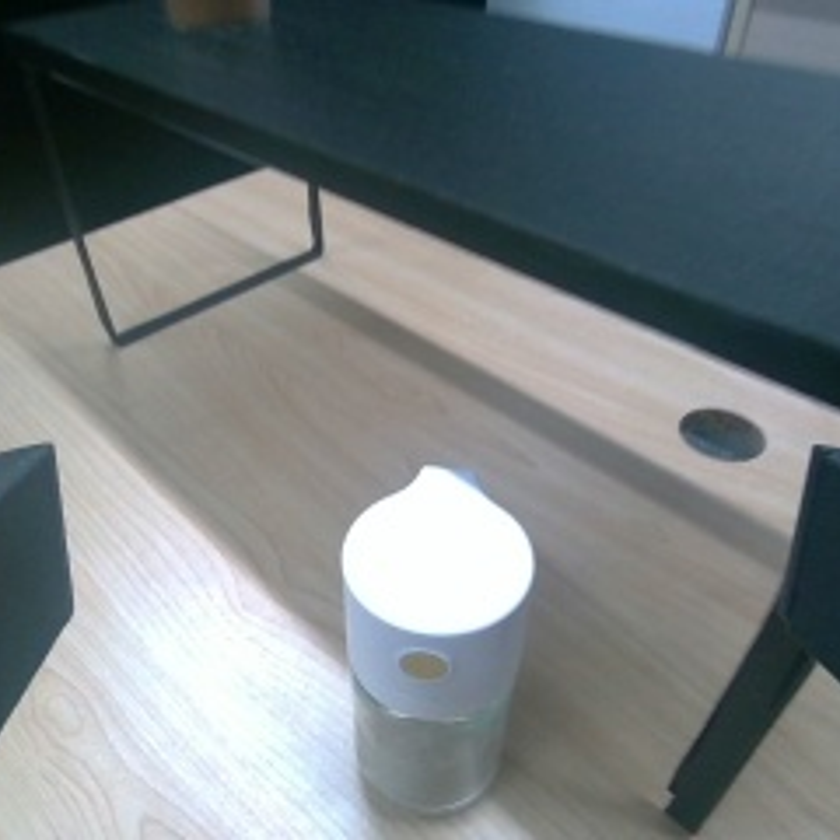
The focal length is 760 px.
Measured across, the white cap at pixel (435, 551) comes to 0.065 m.
In the real world, the longest dimension of the white cap at pixel (435, 551) is about 0.094 m.
